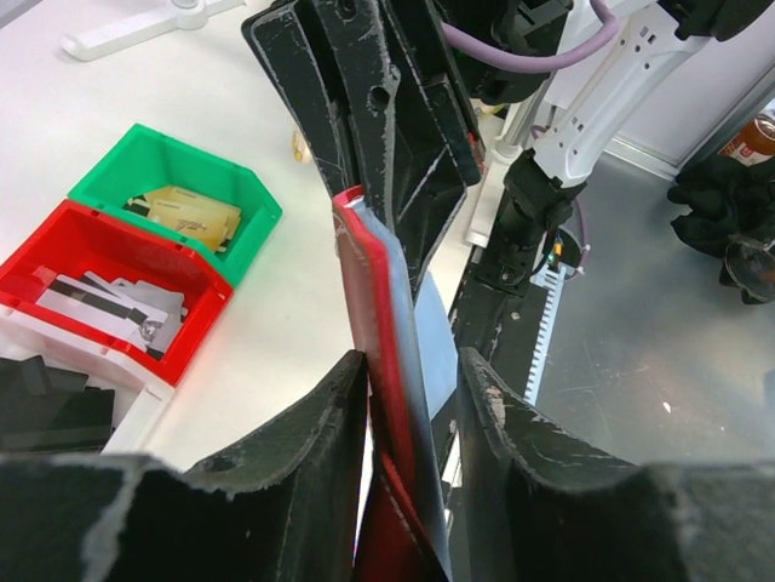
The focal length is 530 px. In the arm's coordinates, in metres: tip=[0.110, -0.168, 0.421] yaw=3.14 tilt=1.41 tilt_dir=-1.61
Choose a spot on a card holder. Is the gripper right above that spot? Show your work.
Card holder: at (380, 315)
Where the gripper would land: (320, 523)
Gap right in the picture ≈ -0.014 m, ignoring height (the point only appears right of the landing spot because of the viewpoint)
Gap up in the picture ≈ -0.006 m, ignoring height (the point only appears above the landing spot because of the viewpoint)
Picture right, in the arm's axes = (cos(yaw), sin(yaw)) = (cos(3.14), sin(3.14)) = (-1.000, 0.002)
Picture up, in the arm's axes = (-sin(yaw), cos(yaw)) = (-0.002, -1.000)
Move = gap right × picture right + gap up × picture up = -0.014 × (-1.000, 0.002) + (-0.006) × (-0.002, -1.000) = (0.014, 0.006) m
New position = tip + move = (0.110, -0.168) + (0.014, 0.006) = (0.124, -0.162) m
Distance to move = √(0.014² + 0.006²) = 0.015 m
Lined up (within 0.02 m)? 0.015 < 0.02, so yes
